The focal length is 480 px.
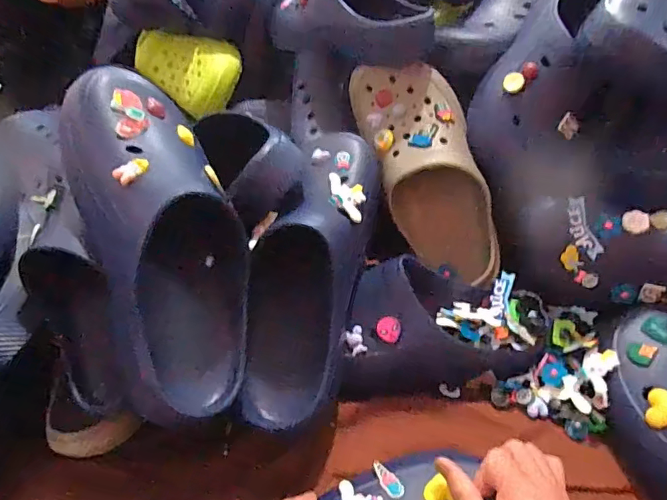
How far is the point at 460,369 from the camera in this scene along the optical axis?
478mm

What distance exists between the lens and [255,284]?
46.8 centimetres

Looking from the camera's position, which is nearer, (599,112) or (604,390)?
(604,390)

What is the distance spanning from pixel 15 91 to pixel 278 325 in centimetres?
120.6

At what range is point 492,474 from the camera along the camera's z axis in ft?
1.117

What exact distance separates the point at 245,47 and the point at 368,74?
0.223 meters

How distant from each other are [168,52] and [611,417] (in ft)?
2.369

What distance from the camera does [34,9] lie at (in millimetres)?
1149

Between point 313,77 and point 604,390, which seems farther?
point 313,77

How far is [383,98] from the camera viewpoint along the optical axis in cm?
54.2

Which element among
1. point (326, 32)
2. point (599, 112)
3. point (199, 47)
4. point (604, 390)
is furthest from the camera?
point (199, 47)

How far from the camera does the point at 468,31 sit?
58.7cm

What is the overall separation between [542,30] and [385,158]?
213 millimetres

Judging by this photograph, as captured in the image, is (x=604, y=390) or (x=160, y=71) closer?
(x=604, y=390)

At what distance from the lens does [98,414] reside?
17.56 inches

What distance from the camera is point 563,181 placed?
20.84 inches

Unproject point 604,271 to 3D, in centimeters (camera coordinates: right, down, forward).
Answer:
(27.6, 2.2, 48.6)

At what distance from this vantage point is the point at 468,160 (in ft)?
1.691

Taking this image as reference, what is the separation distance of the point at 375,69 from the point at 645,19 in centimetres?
25.9

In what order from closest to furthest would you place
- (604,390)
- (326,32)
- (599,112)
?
(604,390) < (599,112) < (326,32)

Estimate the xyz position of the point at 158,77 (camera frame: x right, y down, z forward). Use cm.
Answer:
(-25.5, -25.1, 70.4)

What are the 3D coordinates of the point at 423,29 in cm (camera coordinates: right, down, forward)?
(9.8, -24.0, 52.4)

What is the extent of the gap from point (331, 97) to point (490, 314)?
0.328 meters
